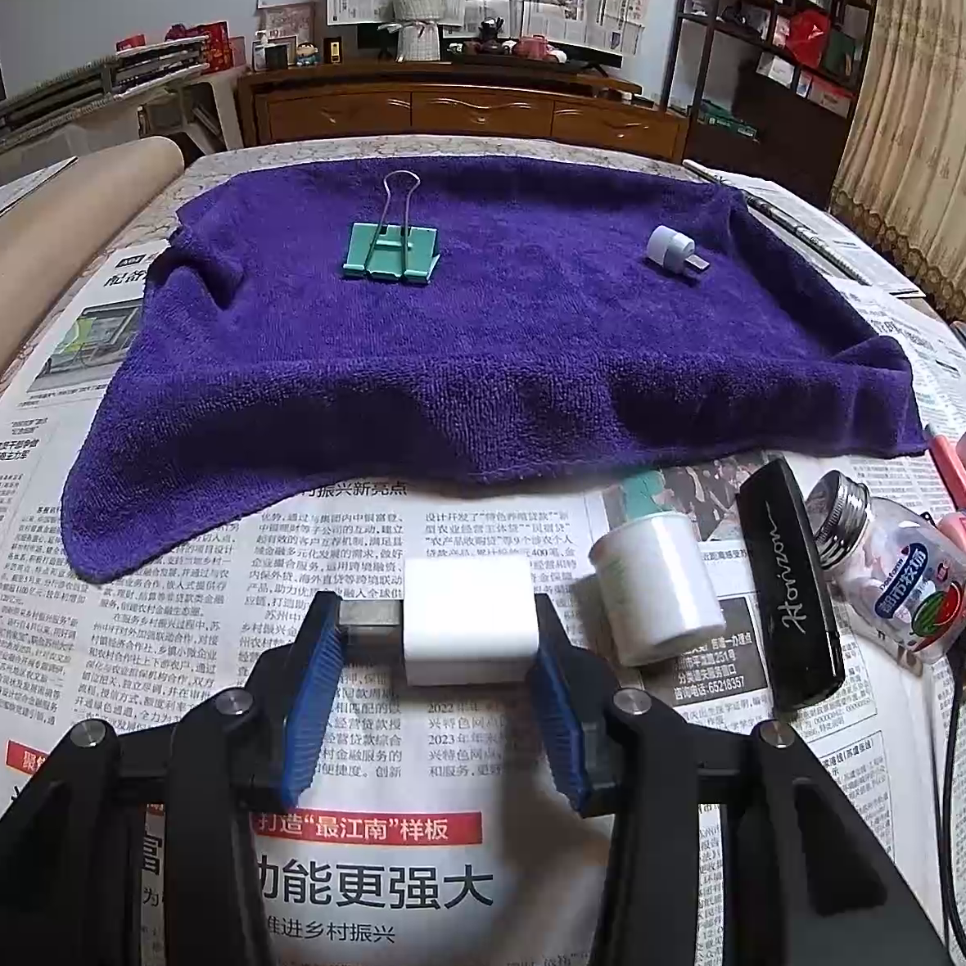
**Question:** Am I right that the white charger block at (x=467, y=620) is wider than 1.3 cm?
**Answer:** Yes.

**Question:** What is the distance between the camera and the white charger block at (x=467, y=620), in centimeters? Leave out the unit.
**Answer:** 10.0

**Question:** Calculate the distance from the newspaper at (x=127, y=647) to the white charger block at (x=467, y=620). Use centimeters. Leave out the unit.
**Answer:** 9.8

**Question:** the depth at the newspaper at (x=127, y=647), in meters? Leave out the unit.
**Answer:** 0.119

